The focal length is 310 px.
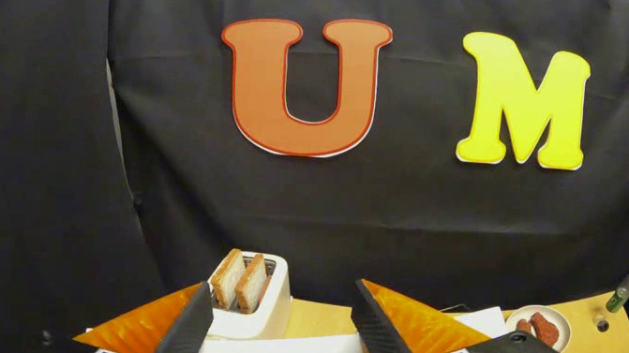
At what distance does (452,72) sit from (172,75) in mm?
552

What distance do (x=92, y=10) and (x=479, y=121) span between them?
82.9cm

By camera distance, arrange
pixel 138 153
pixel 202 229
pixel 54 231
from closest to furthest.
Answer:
pixel 54 231
pixel 138 153
pixel 202 229

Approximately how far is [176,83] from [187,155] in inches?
6.89

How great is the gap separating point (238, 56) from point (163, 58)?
164mm

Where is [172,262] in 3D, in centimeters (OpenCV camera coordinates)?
(-37.2, 26.4, 69.8)

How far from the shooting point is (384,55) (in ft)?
1.631

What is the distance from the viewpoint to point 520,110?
1.573 ft

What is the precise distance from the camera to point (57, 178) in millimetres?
425

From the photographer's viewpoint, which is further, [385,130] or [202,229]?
[202,229]

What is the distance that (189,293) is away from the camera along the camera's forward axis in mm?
131

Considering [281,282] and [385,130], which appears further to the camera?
[385,130]

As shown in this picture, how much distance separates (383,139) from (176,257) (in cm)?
60.4

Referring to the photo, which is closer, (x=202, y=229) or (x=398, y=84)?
(x=398, y=84)

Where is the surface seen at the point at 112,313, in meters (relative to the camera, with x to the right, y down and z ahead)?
(-0.497, 0.401, 0.548)

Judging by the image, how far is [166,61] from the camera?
20.40 inches

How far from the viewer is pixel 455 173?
0.541 meters

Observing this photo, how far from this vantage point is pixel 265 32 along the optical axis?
503mm

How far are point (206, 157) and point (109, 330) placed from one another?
0.542 meters

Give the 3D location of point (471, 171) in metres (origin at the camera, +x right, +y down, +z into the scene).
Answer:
(0.313, -0.008, 0.535)

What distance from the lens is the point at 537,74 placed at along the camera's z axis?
44.5 cm

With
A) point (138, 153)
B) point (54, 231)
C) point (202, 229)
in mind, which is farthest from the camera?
point (202, 229)

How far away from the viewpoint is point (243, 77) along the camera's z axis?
53.9 centimetres
